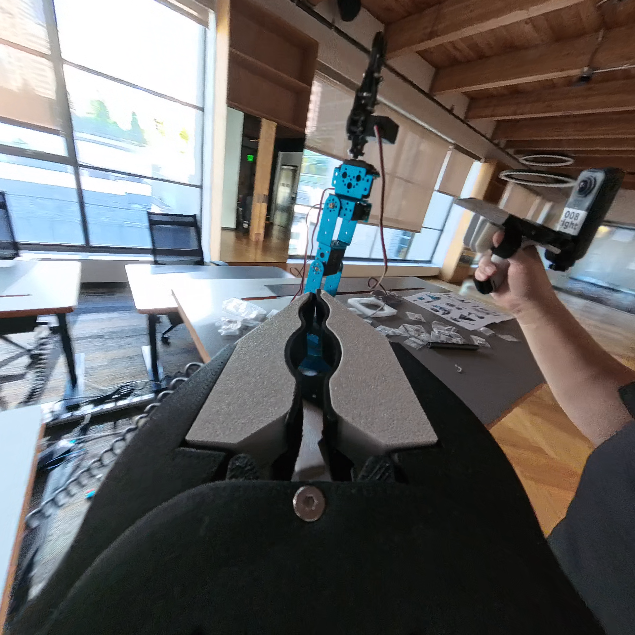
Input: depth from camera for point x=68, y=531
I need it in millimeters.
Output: 1028 millimeters.
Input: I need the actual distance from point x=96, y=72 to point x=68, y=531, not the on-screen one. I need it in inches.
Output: 139.2 inches.
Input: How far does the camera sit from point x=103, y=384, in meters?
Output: 1.724 meters.
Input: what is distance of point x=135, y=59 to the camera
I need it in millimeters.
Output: 2529 millimeters.
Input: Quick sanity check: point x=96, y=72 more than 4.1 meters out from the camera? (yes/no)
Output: No.
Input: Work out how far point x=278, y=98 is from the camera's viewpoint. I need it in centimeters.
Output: 304.9 centimeters.
